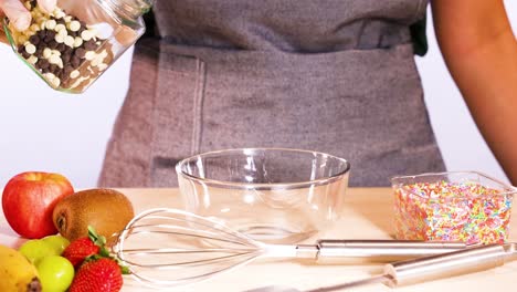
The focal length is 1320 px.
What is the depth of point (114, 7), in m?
1.089
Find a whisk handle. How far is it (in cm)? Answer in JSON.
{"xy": [376, 250], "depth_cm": 103.6}
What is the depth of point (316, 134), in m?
1.413
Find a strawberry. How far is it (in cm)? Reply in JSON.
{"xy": [85, 248], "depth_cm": 99.8}
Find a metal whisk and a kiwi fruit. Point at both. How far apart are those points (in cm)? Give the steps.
Metal whisk: at (232, 248), depth ≈ 106.7 cm
Kiwi fruit: at (93, 214), depth ≈ 107.0 cm
Difference in the image plane ≈ 11.6 cm
Depth difference = 107.0 - 106.7 = 0.3 cm
Distance = √(difference in the image plane² + depth difference²) = √(11.6² + 0.3²) = 11.6 cm
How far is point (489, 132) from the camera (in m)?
1.395
